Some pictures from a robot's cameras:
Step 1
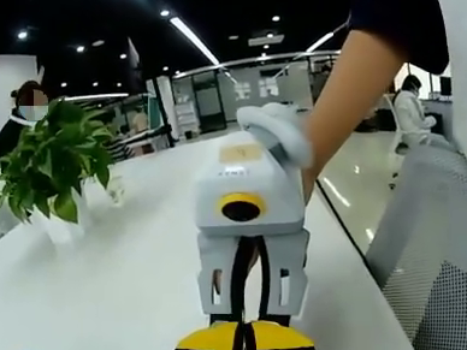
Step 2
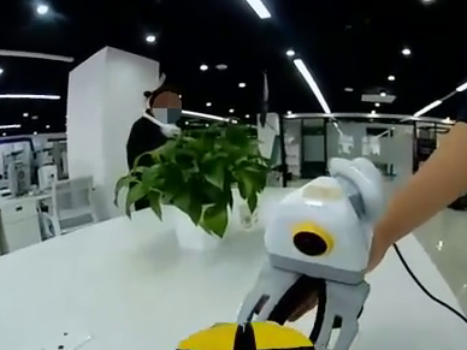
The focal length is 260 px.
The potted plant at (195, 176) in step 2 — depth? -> 0.57m
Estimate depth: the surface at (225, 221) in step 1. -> 0.16m
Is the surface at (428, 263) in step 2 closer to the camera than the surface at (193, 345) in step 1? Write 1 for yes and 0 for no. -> 0
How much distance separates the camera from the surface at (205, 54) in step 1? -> 5.19m
